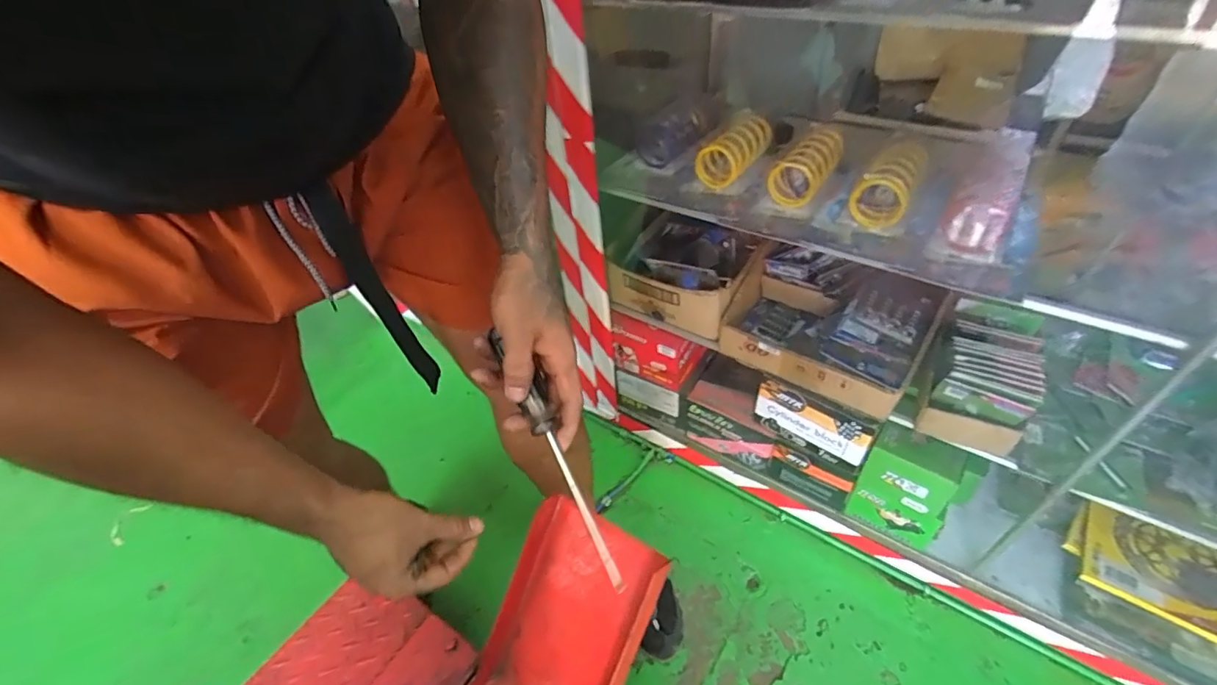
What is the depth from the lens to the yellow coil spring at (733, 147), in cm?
70.3
